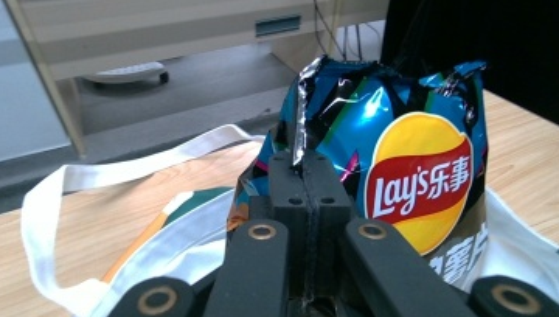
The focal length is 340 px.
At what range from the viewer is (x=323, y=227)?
0.269ft

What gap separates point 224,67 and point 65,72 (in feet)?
3.196

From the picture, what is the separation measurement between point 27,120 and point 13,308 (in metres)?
1.154

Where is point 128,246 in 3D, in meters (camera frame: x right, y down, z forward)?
(-0.144, 0.083, 0.311)

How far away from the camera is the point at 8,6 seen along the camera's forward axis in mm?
960

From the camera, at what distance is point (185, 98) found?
170.8 cm

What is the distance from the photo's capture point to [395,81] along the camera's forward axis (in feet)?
0.447

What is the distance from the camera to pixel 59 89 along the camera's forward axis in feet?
3.931

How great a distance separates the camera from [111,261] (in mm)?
298

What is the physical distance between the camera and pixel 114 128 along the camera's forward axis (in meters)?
1.498

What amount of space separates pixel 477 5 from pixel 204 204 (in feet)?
4.891

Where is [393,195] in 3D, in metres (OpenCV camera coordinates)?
(0.045, 0.015, 0.136)

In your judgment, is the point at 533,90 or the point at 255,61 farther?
the point at 255,61

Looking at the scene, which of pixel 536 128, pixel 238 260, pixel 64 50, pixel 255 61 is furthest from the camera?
pixel 255 61

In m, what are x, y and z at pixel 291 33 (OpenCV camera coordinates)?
(0.048, -0.547, 1.481)

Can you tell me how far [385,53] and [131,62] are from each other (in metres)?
1.038

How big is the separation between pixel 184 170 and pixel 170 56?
103.6cm

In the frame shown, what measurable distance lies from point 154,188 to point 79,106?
1.535 m

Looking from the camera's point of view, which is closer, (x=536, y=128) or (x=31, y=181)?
(x=536, y=128)

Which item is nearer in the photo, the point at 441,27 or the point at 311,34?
the point at 441,27

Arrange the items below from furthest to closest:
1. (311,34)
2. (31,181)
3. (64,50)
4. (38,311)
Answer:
(311,34)
(31,181)
(64,50)
(38,311)

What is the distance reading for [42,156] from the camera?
4.171ft

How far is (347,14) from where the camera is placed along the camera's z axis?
5.145ft
